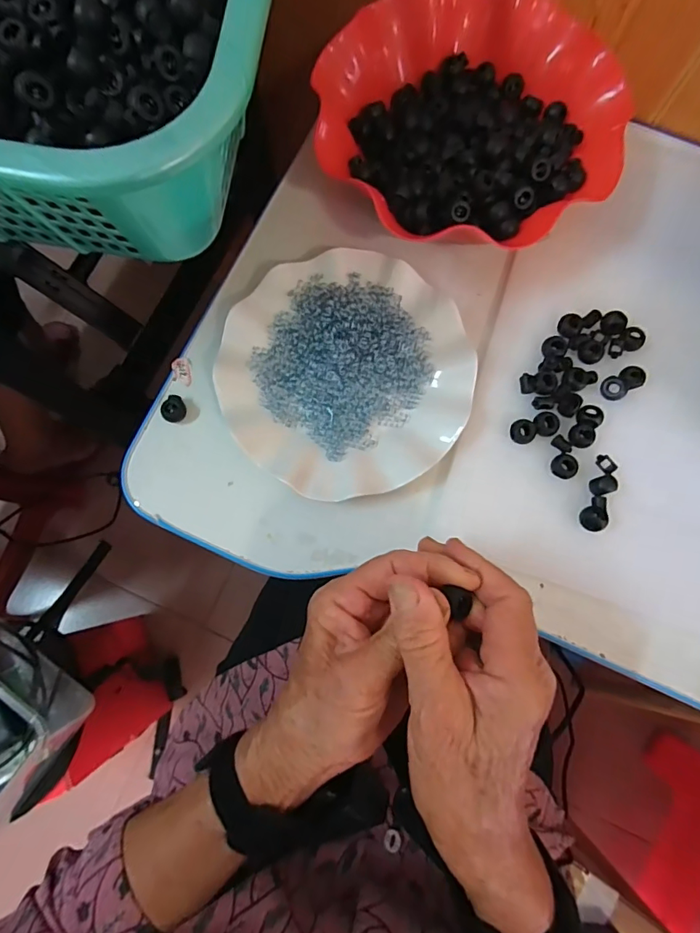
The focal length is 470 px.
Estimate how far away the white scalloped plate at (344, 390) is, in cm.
34.6
